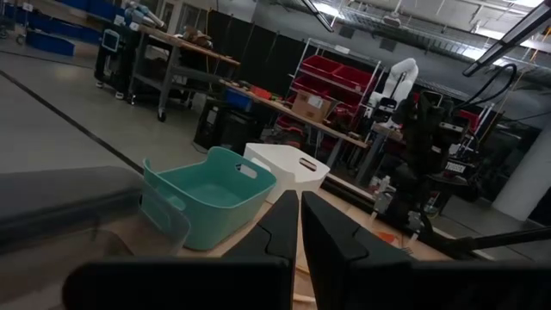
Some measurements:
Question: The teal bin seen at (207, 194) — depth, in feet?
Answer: About 1.6 feet.

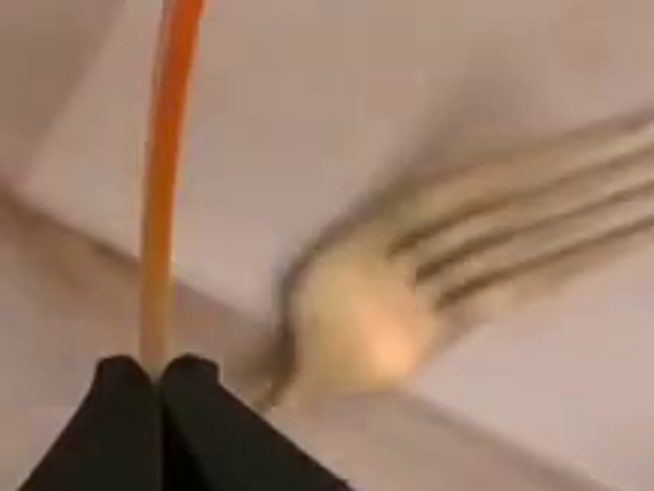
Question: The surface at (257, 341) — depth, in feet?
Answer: About 0.4 feet.

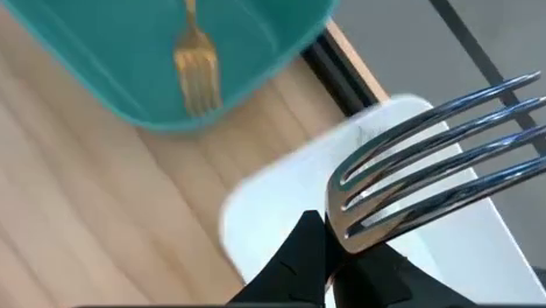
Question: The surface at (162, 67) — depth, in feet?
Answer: About 0.9 feet.

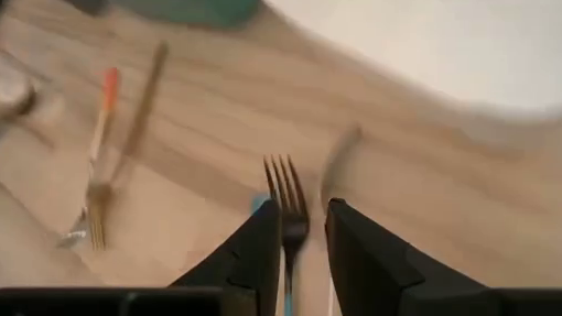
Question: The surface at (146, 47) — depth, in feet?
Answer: About 1.3 feet.

